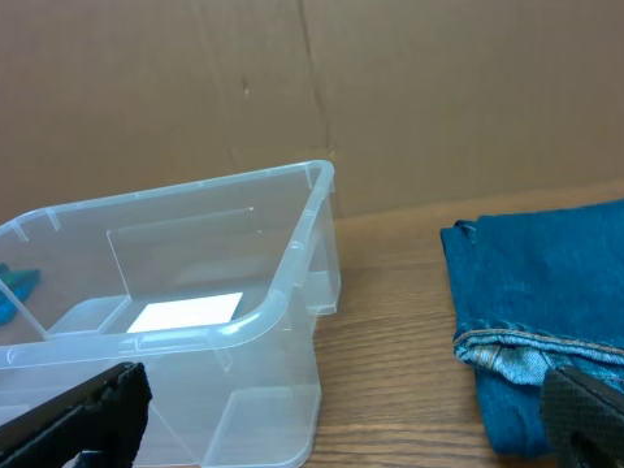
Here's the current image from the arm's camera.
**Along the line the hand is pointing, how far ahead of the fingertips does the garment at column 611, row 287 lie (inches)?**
~7.7 inches

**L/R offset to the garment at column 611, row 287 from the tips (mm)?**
right 198 millimeters

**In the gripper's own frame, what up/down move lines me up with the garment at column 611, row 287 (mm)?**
down 96 millimeters

